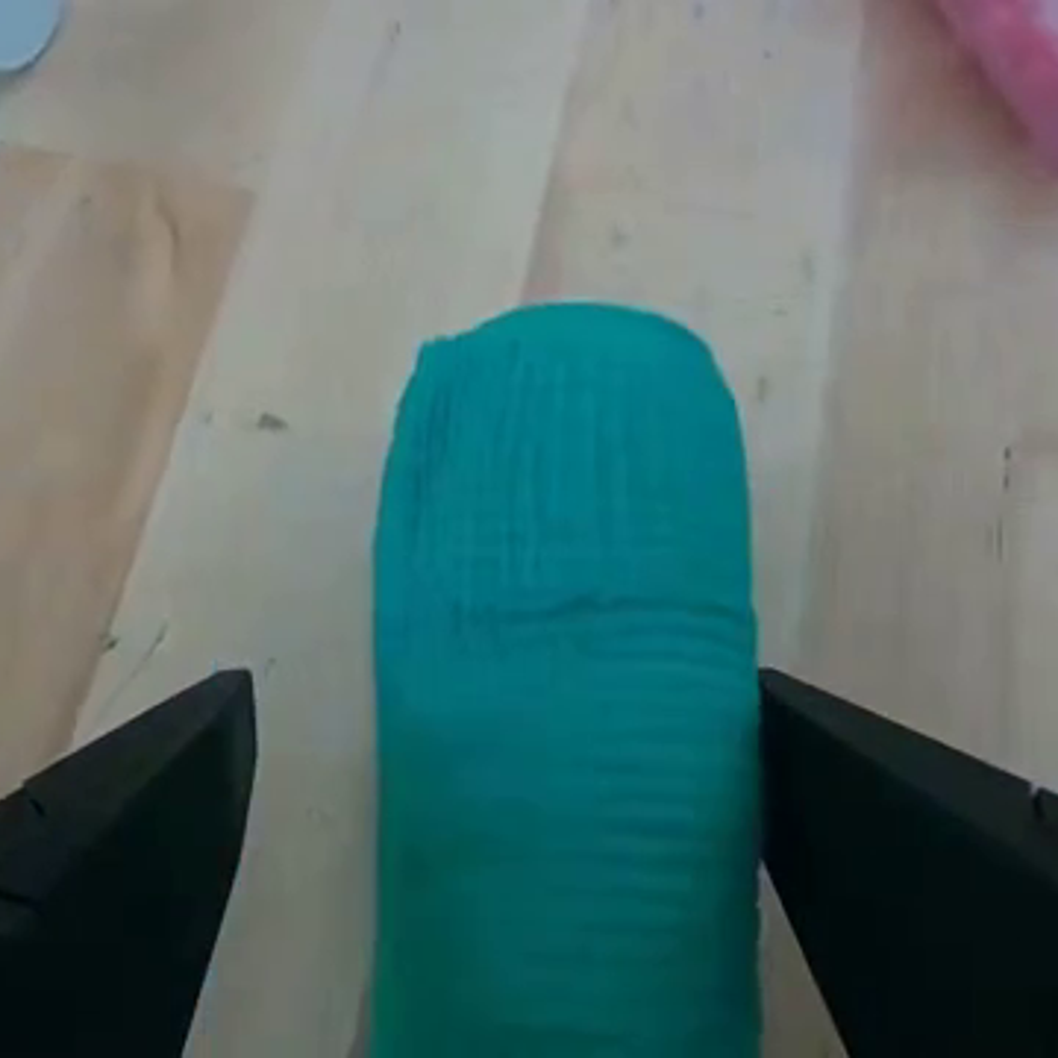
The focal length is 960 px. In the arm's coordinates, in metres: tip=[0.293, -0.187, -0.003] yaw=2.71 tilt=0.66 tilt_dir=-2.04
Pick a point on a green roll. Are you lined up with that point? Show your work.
Green roll: pixel (568, 648)
Going straight down, the gripper lands at: (502, 703)
Offset right in the image ≈ 0.004 m
Offset up in the image ≈ 0.003 m
Image right, in the arm's axes = (cos(yaw), sin(yaw)) = (cos(2.71), sin(2.71)) = (-0.908, 0.418)
Image up, in the arm's axes = (-sin(yaw), cos(yaw)) = (-0.418, -0.908)
Move = offset right × image right + offset up × image up = 0.004 × (-0.908, 0.418) + 0.003 × (-0.418, -0.908) = (-0.005, -0.001) m
Target = tip + move = (0.293, -0.187) + (-0.005, -0.001) = (0.288, -0.188) m
Length of the move = √((-0.005)² + (-0.001)²) = 0.005 m
Lined up (within 0.02 m)? 0.005 < 0.02, so yes
